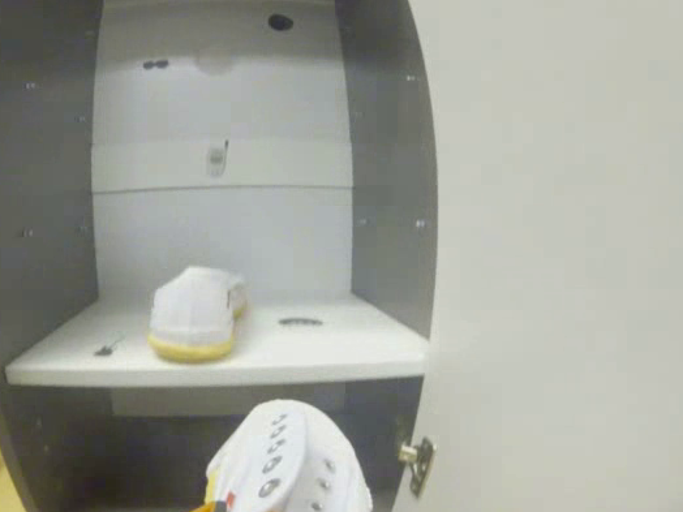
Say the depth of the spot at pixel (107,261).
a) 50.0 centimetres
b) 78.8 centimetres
a)
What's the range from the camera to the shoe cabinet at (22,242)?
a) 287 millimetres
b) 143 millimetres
a)
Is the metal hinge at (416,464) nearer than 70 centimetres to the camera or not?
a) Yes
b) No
a)
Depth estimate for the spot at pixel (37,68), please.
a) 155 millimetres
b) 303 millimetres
b)
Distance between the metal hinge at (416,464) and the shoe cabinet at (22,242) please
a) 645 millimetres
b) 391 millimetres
b)
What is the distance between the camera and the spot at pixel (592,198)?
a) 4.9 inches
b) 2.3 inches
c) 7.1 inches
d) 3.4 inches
c)
